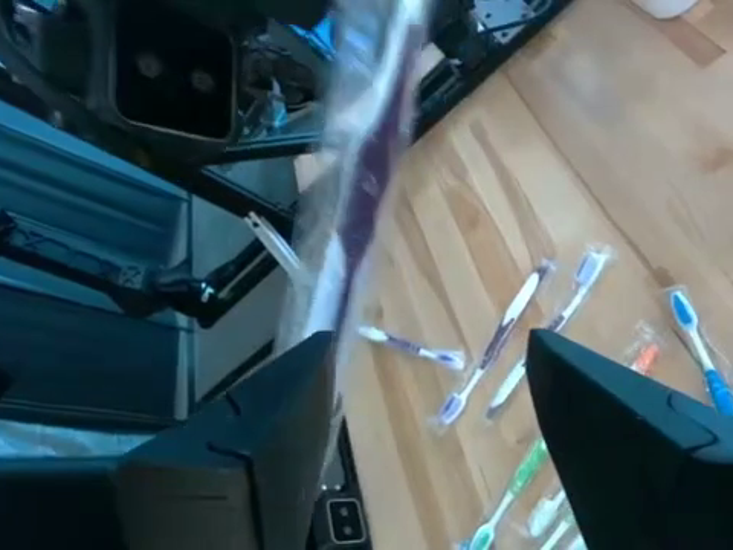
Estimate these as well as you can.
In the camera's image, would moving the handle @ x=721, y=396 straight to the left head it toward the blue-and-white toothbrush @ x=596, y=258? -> yes
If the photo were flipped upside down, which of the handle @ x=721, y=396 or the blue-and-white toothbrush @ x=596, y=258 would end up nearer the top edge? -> the handle
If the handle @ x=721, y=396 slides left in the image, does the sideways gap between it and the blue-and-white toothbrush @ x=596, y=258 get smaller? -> yes
